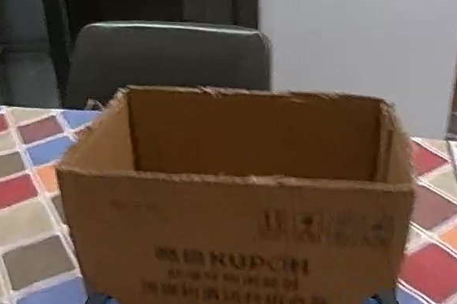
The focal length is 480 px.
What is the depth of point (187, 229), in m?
0.30
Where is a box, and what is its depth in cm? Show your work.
Position in the image: (249, 216)
Endpoints: (62, 199), (407, 226)
Size in pixels = √((407 - 62)² + (226 - 199)²) = 346 px
Actual size ≈ 22.0 cm
Distance = focal length × actual size / size in pixels = 480 × 22.0 / 346 = 30.5 cm
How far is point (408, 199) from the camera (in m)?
0.27
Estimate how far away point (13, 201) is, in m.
0.53
